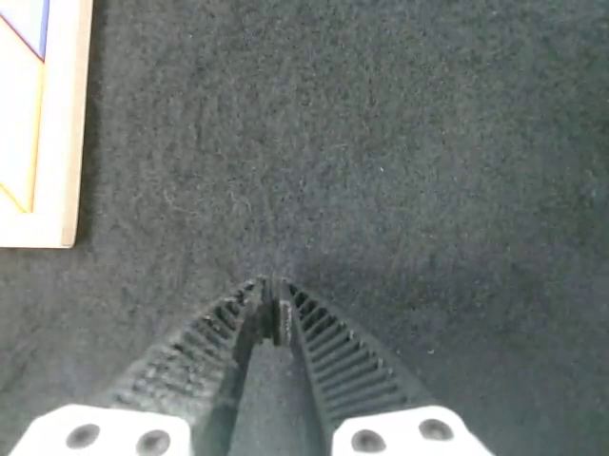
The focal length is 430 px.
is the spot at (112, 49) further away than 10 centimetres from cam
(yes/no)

yes

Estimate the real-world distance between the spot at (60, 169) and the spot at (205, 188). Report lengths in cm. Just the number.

4.4

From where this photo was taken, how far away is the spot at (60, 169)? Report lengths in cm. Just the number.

13.4

